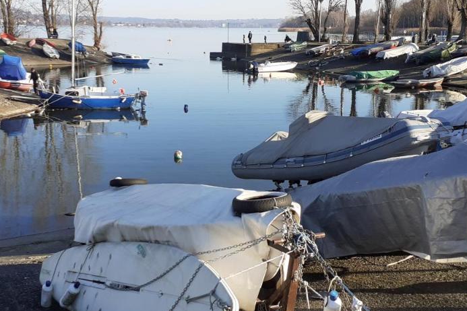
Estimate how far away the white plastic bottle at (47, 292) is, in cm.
943.8
